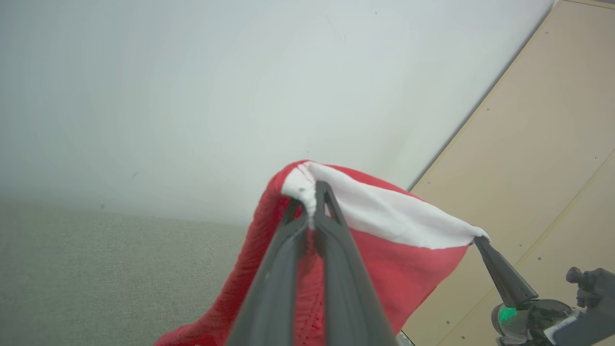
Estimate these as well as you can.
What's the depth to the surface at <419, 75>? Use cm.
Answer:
83.8
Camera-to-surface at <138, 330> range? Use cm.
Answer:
23.4
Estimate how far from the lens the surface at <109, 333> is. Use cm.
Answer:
21.6
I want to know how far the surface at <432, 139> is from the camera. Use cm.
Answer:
117.3
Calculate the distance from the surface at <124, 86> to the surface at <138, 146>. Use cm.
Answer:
11.7
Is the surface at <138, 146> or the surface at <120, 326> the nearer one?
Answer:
surface at <120, 326>
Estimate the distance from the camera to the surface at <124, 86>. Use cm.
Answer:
39.4
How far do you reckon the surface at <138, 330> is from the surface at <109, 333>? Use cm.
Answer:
2.6
